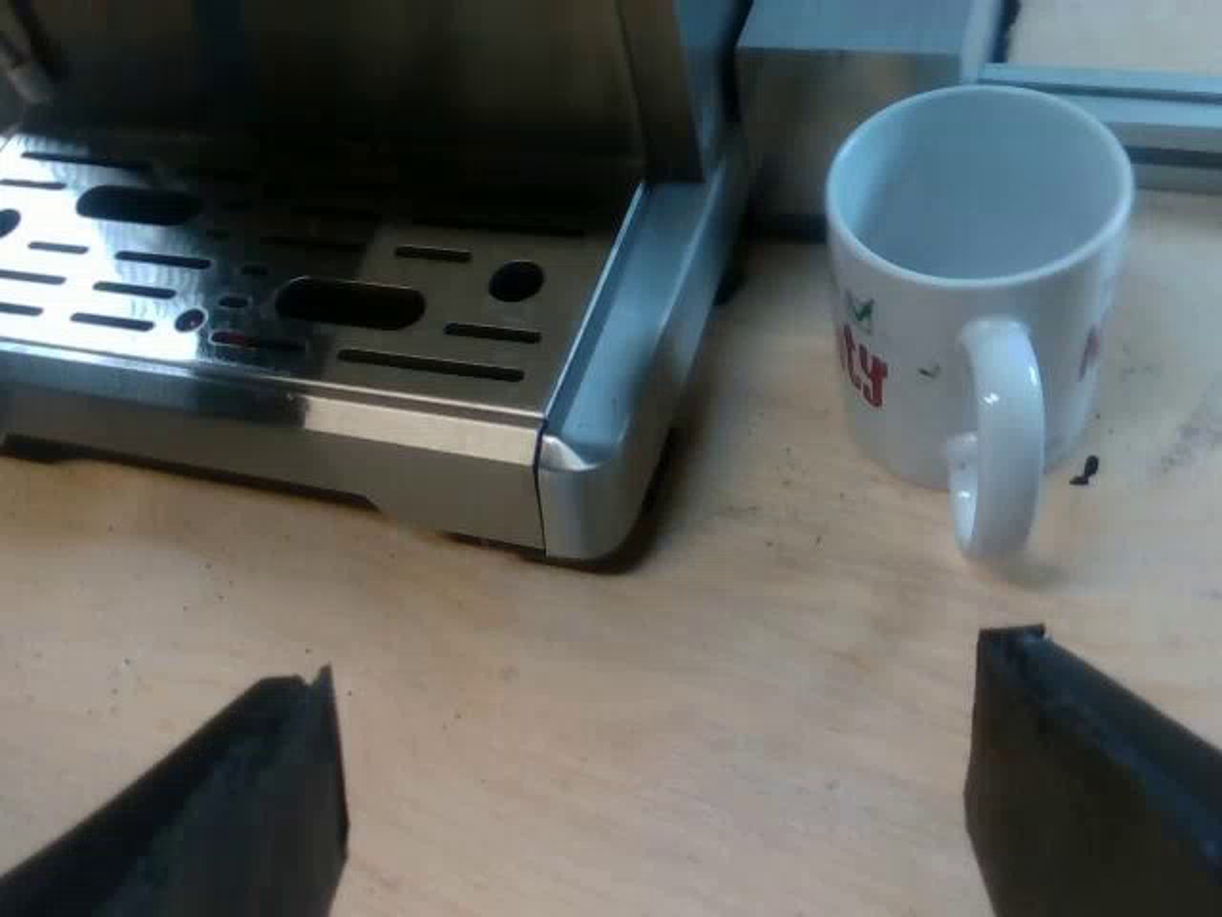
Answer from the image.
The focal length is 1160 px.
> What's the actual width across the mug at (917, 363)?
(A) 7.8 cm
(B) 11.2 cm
A
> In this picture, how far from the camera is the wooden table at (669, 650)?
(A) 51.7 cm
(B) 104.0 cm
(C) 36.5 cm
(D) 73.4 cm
C
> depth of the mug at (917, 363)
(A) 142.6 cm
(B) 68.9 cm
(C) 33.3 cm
C
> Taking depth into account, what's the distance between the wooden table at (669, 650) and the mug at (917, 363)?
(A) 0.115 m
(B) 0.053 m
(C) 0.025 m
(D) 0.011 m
A
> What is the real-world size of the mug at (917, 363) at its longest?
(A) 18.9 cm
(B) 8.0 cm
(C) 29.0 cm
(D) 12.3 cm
D
